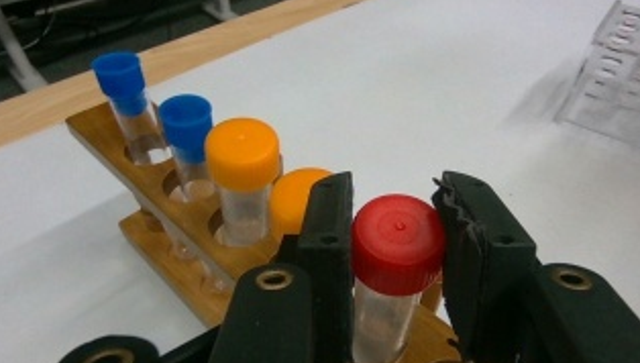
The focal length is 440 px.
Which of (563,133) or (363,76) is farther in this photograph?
(363,76)

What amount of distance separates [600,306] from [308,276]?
0.044m

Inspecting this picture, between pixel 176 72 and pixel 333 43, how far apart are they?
153 millimetres

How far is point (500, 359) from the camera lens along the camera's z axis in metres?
0.077

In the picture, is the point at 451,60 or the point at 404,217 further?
the point at 451,60

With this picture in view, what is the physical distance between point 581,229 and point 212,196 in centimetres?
22.4

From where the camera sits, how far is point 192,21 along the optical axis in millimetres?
1888

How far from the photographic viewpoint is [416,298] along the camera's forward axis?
0.093 m

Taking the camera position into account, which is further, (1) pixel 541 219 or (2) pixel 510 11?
(2) pixel 510 11

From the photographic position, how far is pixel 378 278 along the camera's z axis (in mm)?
87

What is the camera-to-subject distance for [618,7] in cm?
32.5

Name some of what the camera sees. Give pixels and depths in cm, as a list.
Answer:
- red-capped tube [396,257]: 8.3 cm

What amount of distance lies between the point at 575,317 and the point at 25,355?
243 mm

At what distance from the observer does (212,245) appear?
6.06 inches

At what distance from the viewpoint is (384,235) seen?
0.284ft

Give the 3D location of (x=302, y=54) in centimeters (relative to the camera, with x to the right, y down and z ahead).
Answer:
(-1.5, -12.0, 42.6)

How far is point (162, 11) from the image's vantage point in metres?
1.966

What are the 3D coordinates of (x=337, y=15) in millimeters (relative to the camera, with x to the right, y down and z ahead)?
(20, -180, 487)
